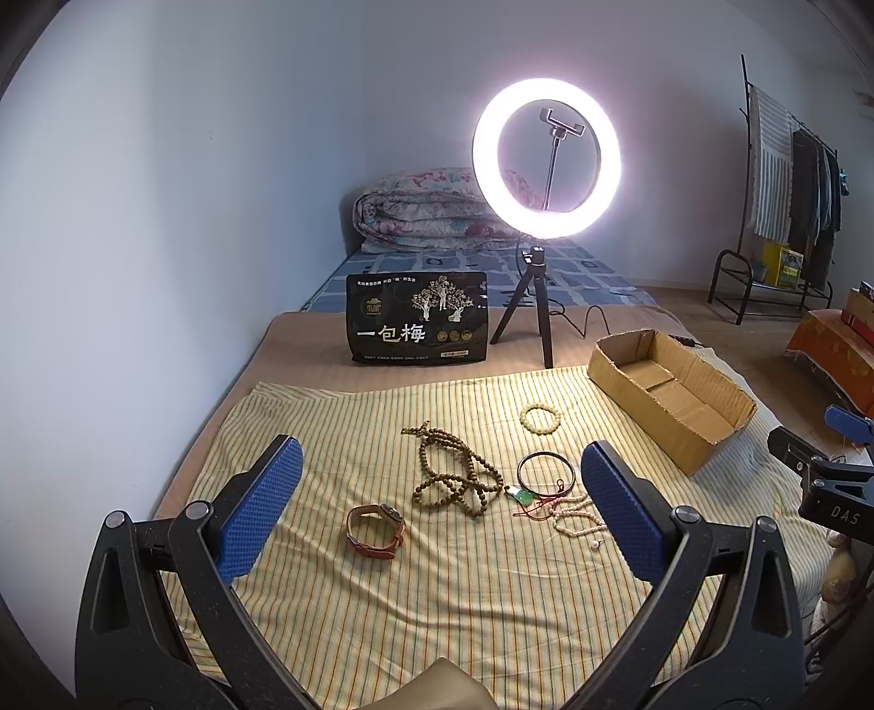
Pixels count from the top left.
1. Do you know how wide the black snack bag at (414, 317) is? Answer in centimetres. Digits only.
15.3
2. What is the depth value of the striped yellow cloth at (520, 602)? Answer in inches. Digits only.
9.0
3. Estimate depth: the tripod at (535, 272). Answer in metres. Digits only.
0.534
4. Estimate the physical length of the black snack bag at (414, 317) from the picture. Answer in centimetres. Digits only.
23.3
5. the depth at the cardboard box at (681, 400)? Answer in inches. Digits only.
17.3
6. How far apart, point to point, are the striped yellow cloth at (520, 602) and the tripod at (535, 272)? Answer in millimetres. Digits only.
473
